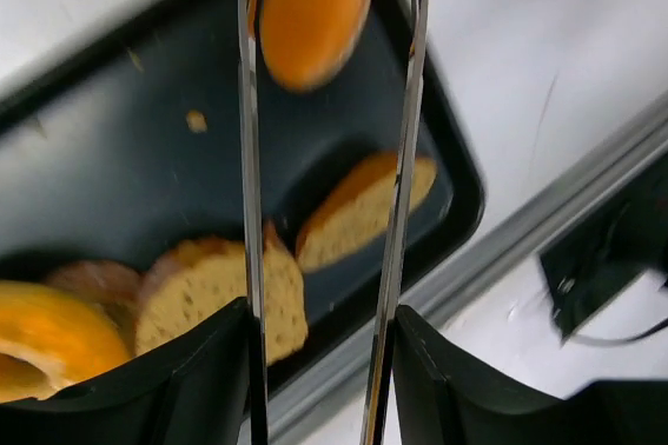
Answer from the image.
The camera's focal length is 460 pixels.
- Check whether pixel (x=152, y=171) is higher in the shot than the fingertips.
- Yes.
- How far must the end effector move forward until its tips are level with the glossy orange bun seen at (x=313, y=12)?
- Still 16.2 centimetres.
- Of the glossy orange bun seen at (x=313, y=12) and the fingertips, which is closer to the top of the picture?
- The glossy orange bun seen at (x=313, y=12) is closer to the top edge than the fingertips.
